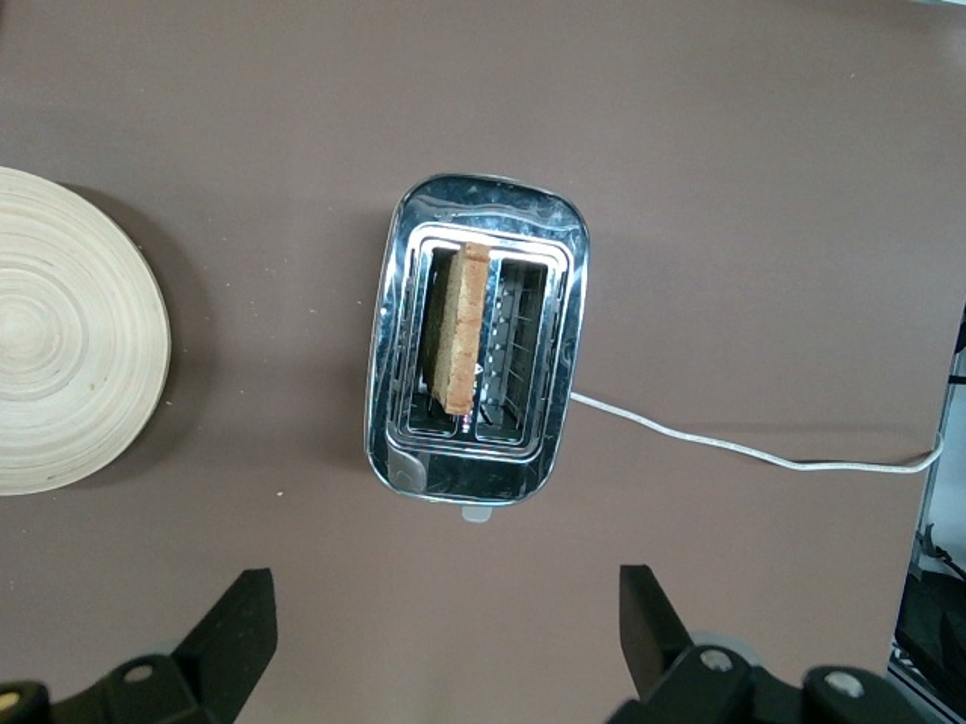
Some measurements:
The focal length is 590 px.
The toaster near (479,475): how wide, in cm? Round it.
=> 15 cm
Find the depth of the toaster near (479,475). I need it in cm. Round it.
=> 45 cm
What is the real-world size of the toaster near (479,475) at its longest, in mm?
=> 247 mm
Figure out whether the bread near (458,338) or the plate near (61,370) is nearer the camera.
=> The bread
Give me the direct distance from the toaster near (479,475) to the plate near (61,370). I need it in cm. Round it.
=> 43 cm
